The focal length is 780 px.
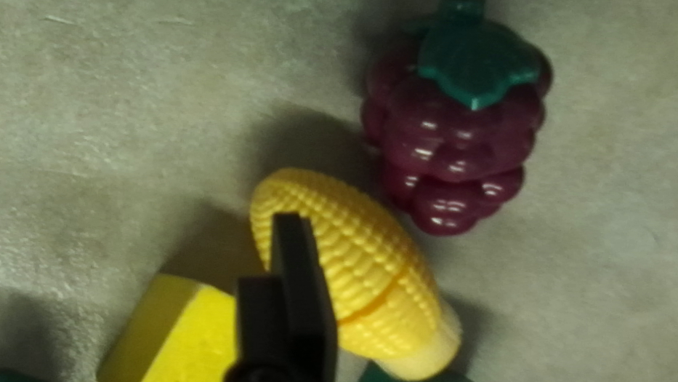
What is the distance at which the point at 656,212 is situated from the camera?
297 mm

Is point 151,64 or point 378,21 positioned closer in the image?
point 151,64

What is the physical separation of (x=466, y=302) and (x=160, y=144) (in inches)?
4.78

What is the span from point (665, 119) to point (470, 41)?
0.380 ft

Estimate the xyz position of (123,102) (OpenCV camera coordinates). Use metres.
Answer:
(-0.057, -0.024, 0.202)

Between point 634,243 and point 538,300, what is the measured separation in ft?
0.14

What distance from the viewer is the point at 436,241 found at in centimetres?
25.9

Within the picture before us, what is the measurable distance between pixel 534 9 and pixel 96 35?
134 mm

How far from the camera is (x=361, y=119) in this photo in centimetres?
21.9

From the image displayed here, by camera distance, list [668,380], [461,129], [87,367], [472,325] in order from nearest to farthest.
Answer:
[461,129], [87,367], [472,325], [668,380]

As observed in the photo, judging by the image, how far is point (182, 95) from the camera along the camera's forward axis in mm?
209

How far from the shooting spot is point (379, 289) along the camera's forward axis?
0.683 ft

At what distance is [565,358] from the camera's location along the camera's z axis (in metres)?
0.30

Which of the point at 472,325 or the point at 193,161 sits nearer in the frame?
the point at 193,161

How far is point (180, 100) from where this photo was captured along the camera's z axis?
8.22 inches

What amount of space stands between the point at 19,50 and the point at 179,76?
42 mm

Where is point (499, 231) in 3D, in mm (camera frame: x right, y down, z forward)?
(52, 13, 269)

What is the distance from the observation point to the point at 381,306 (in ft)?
0.69

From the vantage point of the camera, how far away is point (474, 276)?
0.27 m

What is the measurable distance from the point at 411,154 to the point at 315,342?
100 mm

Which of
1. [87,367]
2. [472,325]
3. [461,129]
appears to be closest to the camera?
[461,129]

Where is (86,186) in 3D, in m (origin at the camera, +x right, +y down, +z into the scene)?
(-0.068, -0.001, 0.203)

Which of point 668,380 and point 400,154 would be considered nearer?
point 400,154
